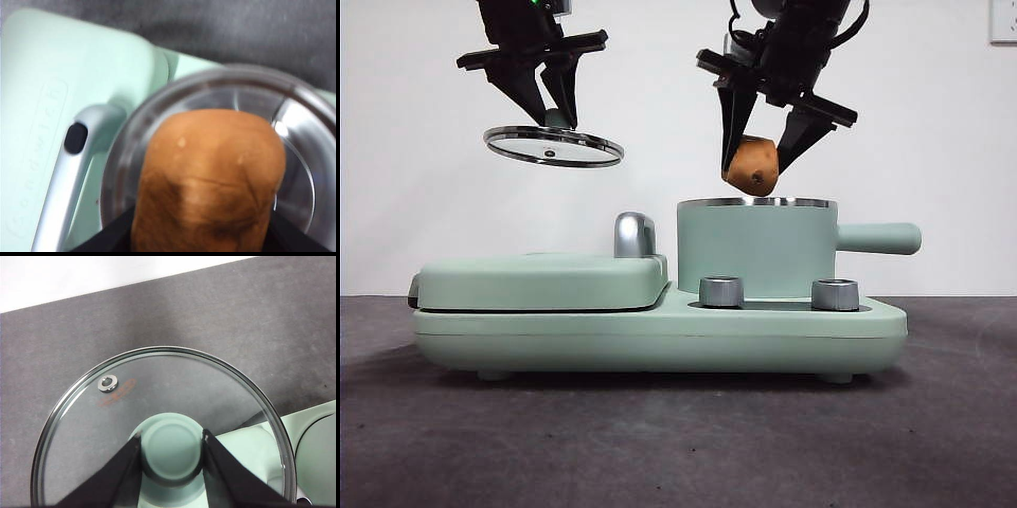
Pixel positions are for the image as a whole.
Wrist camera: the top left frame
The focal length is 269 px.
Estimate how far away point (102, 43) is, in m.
0.213
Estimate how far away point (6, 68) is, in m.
0.242
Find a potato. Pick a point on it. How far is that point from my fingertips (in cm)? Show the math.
Where the fingertips would meet: pixel (198, 207), depth: about 12.3 cm
Potato: pixel (207, 191), depth: about 7.4 cm
Ahead = object depth - fingertip depth = 7.4 - 12.3 = -4.9 cm
Right of the fingertips: about 0.2 cm
Down from the fingertips: about -1.6 cm
Total distance = sqrt(ahead^2 + right^2 + down^2) = sqrt((-4.9)^2 + 0.2^2 + (-1.6)^2) = 5.2 cm
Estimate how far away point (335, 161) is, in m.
0.135
